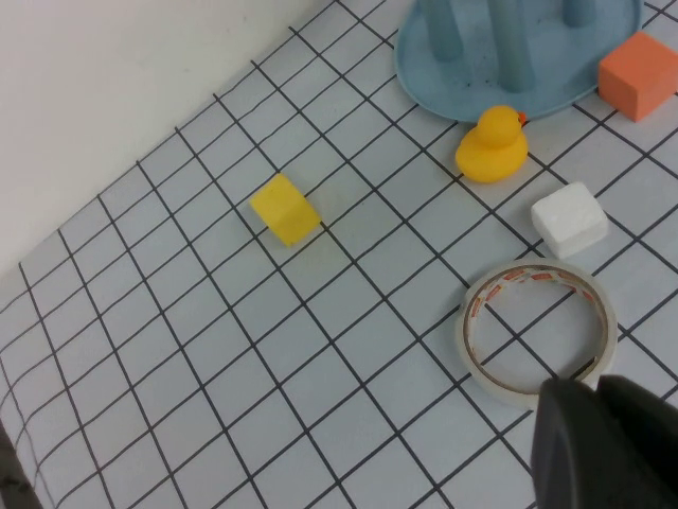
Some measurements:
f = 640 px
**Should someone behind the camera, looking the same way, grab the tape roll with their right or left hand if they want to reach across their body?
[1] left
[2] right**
1

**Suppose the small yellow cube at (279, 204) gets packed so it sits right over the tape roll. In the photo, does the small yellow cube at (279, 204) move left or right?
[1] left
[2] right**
2

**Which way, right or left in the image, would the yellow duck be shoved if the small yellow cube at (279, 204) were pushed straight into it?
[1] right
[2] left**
1

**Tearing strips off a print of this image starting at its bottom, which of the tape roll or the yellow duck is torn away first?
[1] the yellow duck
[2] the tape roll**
2

